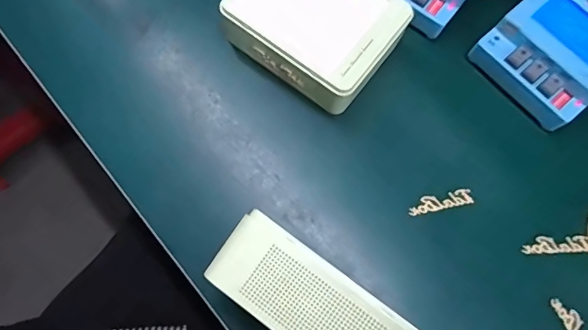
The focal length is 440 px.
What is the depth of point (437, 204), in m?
0.380
